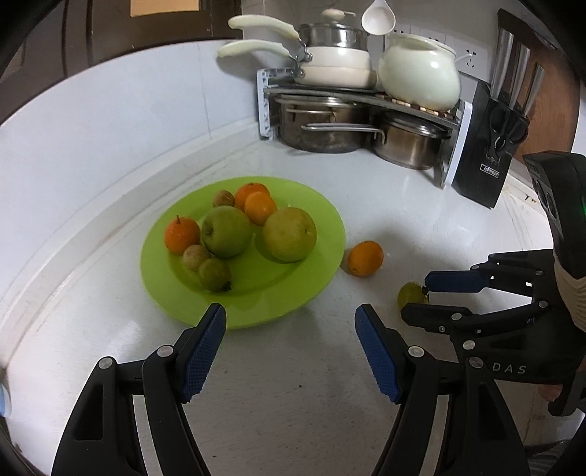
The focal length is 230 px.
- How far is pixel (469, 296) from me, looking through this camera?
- Close to 18.3 cm.
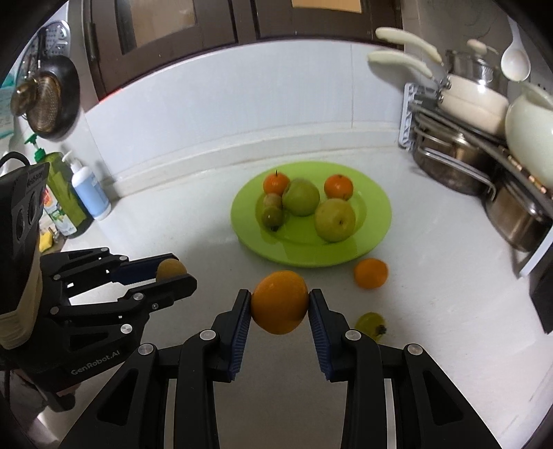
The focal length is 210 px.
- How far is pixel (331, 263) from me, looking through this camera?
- Close to 21.3 cm.
